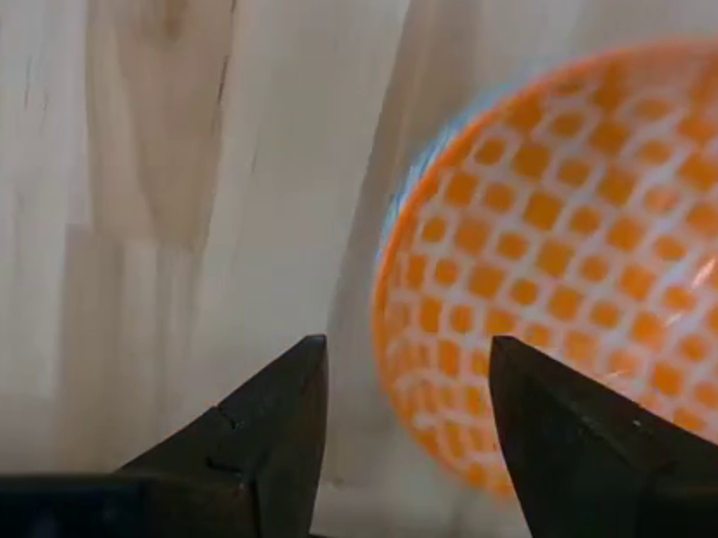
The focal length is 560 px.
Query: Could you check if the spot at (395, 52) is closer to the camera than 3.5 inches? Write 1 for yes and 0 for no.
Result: 0
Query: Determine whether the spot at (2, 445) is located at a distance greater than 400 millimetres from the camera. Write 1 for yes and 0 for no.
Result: 0
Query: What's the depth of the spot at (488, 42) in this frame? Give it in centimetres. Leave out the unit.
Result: 16.0
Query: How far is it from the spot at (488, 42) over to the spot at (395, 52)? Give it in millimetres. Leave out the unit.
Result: 27
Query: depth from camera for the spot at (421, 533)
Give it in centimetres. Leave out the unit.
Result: 23.9
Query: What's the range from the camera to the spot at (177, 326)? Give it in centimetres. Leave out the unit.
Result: 19.4
